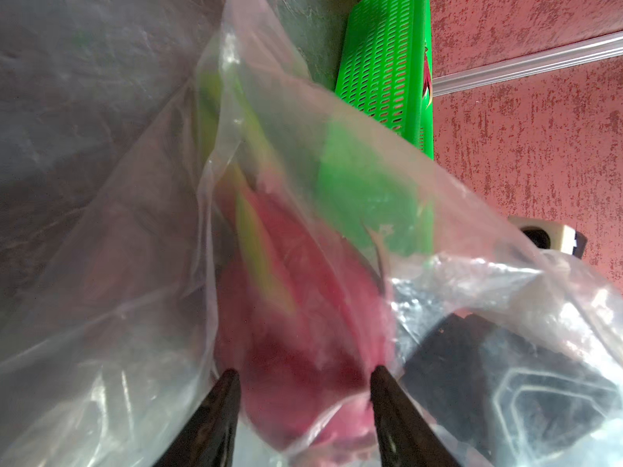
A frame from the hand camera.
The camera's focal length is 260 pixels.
The camera sees the spot at pixel x=393, y=64 at a depth of 24.6 cm.
The depth at the spot at pixel x=34, y=133 is 8.0 cm.
Measured in 3D, the distance from the spot at pixel x=87, y=385 to the spot at pixel x=34, y=133 is 8.2 cm.
Relative to the camera, the spot at pixel x=359, y=25 sits at a depth of 31.4 cm.
The segment joining the spot at pixel x=112, y=376 and the spot at pixel x=69, y=192 has a length of 6.6 cm.
From where the picture was taken, the spot at pixel x=104, y=344 is about 9.7 cm away.
The spot at pixel x=104, y=344 lies at a distance from the spot at pixel x=359, y=25 of about 37.4 cm.
